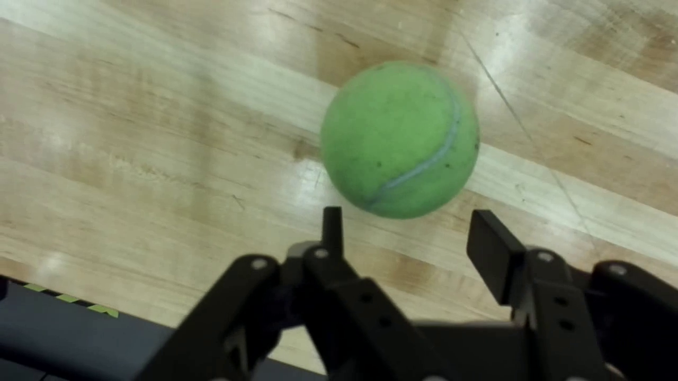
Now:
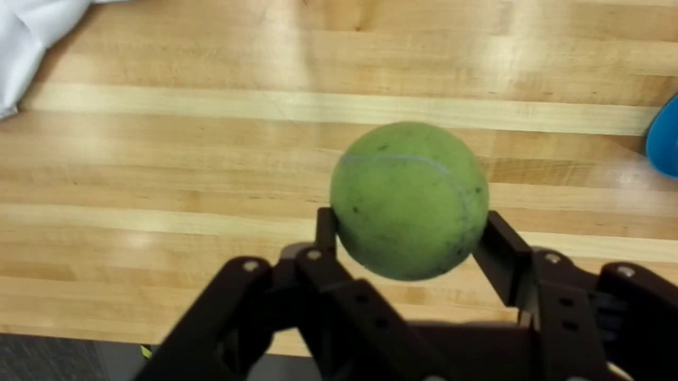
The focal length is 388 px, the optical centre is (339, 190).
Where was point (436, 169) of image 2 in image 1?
moved
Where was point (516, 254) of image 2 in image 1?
on the gripper
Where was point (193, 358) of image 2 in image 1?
on the gripper
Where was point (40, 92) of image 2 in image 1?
out of view
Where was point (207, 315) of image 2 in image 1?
on the gripper
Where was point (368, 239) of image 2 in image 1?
moved
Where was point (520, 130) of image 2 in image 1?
out of view
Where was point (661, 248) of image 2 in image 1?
out of view
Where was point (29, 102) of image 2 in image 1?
out of view
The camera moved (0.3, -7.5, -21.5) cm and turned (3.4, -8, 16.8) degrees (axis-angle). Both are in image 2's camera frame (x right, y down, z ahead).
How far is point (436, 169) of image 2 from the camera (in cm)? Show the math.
Same point in image 1: it moved, so can't triangulate
Depth ~ 14.3 cm
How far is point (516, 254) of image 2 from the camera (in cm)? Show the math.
Same point in image 1: it moves with the camera, so can't triangulate
Depth ~ 12.9 cm
